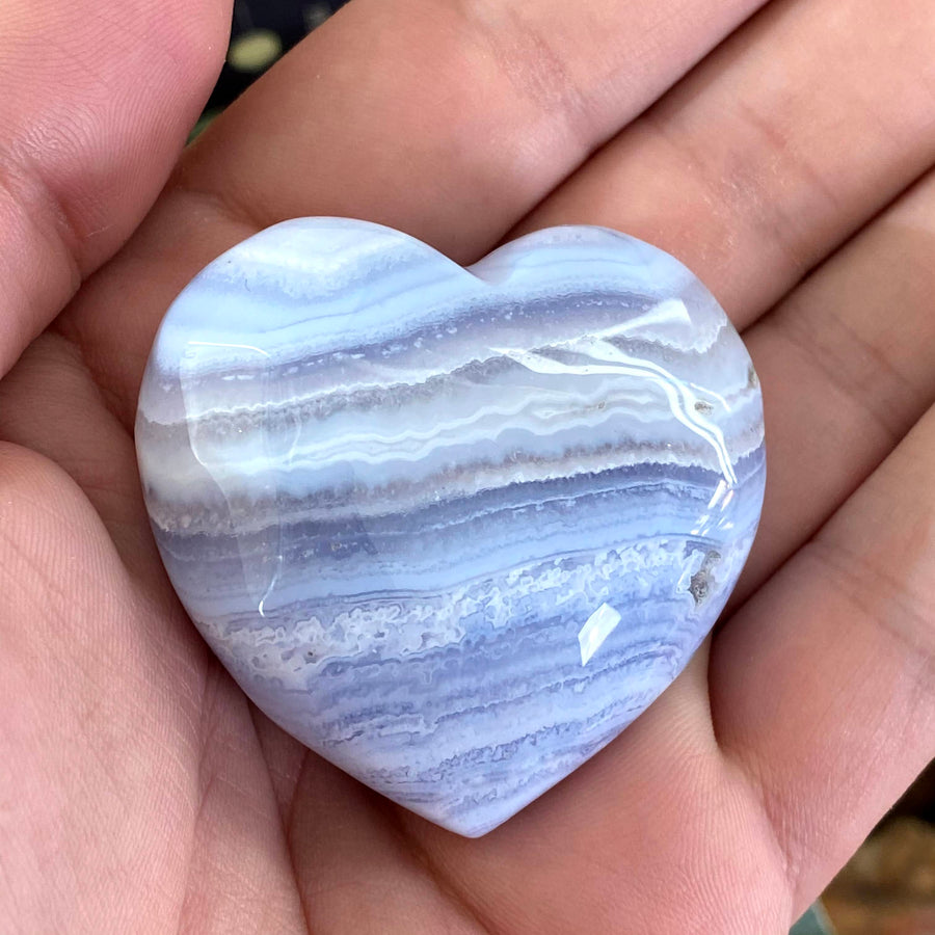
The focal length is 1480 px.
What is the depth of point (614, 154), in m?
0.15
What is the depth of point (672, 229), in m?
0.15
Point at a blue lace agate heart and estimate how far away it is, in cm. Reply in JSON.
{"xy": [453, 493], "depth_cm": 11.9}
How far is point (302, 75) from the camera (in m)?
0.15
